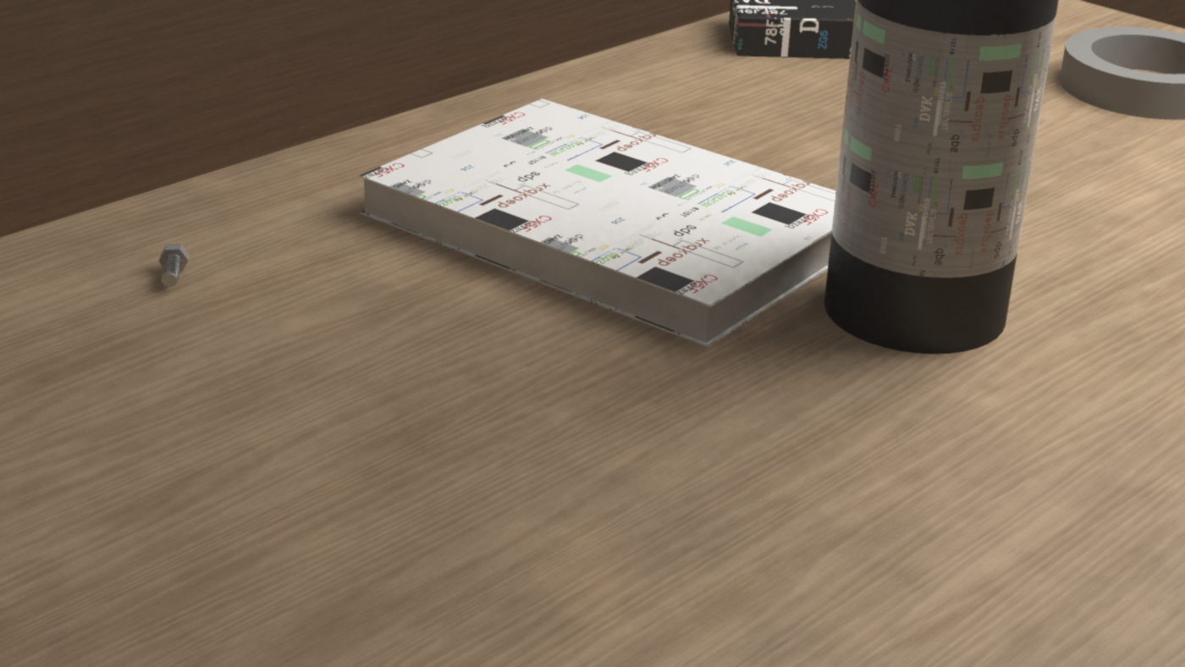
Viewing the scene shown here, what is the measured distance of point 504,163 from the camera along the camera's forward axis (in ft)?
3.112

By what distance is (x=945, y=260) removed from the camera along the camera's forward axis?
0.799 m

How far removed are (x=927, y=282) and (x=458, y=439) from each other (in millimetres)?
229

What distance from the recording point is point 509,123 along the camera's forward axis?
1.001 m

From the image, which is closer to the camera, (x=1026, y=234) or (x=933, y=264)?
(x=933, y=264)

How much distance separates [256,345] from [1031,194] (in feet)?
1.473

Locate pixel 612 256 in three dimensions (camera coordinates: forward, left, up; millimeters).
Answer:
(852, -10, 37)

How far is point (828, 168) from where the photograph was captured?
1015mm

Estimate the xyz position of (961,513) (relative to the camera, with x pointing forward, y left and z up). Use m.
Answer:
(0.706, -0.148, -0.072)

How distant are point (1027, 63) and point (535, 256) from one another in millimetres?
255

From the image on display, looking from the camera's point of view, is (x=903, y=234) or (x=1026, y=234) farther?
(x=1026, y=234)

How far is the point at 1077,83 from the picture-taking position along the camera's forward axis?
112.7cm

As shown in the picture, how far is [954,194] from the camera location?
783mm

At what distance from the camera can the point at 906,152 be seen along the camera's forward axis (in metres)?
0.780

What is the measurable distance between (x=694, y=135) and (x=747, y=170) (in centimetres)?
10.9

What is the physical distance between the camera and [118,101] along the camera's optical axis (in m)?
3.062

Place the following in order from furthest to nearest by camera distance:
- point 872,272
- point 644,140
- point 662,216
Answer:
point 644,140 → point 662,216 → point 872,272
